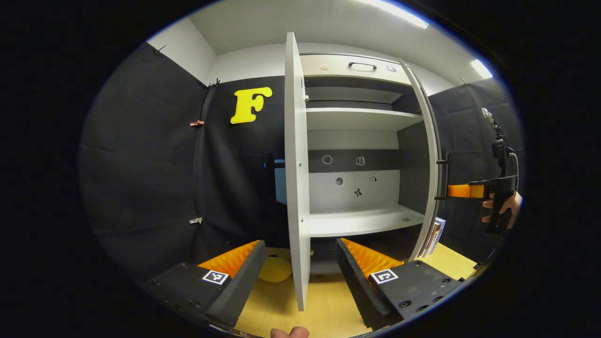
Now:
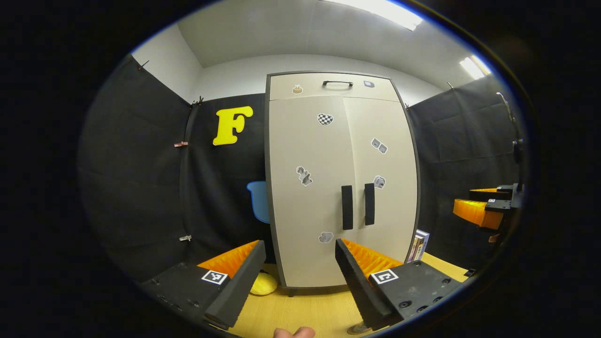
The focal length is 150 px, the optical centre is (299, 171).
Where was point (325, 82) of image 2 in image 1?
[350, 63]
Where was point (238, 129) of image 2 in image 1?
[257, 108]
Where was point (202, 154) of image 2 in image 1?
[218, 133]
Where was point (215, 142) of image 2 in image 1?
[233, 120]
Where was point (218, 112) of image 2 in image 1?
[236, 93]
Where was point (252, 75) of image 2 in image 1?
[268, 61]
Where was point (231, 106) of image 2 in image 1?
[250, 87]
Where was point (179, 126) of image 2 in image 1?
[195, 106]
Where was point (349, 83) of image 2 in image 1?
[373, 66]
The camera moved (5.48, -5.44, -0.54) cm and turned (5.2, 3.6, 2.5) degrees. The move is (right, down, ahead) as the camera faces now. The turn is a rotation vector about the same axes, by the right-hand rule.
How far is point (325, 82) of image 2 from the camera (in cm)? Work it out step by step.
Match in image 1: (350, 63)
Lens distortion: too large to triangulate
Depth ≈ 49.3 cm
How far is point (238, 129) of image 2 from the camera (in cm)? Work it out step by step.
Match in image 1: (257, 108)
Lens distortion: too large to triangulate
Depth ≈ 97.5 cm
